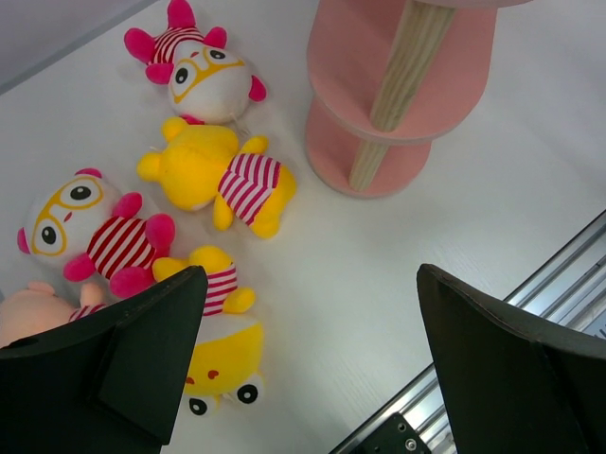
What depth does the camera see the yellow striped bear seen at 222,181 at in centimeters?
roughly 45.8 cm

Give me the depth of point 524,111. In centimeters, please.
roughly 55.9 cm

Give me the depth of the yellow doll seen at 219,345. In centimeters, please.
roughly 40.3 cm

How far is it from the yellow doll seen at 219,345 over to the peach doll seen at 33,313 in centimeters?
roughly 21.4 cm

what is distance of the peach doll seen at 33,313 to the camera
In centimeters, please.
roughly 41.0 cm

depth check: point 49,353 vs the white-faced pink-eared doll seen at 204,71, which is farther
the white-faced pink-eared doll seen at 204,71

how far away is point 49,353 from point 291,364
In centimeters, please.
roughly 44.1 cm

